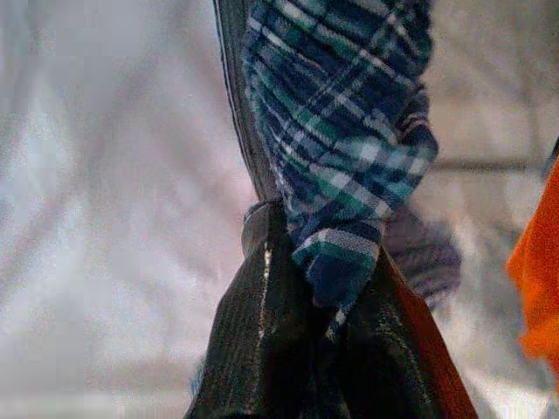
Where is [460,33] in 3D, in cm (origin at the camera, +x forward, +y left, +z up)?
(89.8, -45.7, 43.8)

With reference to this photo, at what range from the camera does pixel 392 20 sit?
65 millimetres

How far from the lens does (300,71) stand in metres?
0.075

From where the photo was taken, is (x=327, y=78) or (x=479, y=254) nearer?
(x=327, y=78)

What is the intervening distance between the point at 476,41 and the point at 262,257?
3.402 ft

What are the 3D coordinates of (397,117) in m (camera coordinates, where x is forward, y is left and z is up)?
(0.067, -0.022, 0.017)

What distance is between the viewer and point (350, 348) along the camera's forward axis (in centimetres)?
6.1

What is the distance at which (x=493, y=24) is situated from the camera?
0.880 m

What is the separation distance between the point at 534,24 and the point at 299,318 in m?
1.092

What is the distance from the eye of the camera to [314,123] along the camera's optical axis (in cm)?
7.3

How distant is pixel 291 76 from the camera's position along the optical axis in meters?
0.075

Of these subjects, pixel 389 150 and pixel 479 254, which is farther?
pixel 479 254

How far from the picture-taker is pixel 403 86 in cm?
6.8

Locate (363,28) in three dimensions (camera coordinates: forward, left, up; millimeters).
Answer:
(66, -16, 33)

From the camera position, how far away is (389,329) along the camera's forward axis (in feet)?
0.185

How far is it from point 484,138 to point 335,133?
34.49 inches

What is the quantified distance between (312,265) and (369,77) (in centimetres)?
3.7

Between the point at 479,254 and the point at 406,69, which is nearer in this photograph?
the point at 406,69

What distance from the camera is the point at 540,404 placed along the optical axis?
58.9 cm

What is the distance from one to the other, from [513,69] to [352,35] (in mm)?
976

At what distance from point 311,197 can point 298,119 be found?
1.7 cm
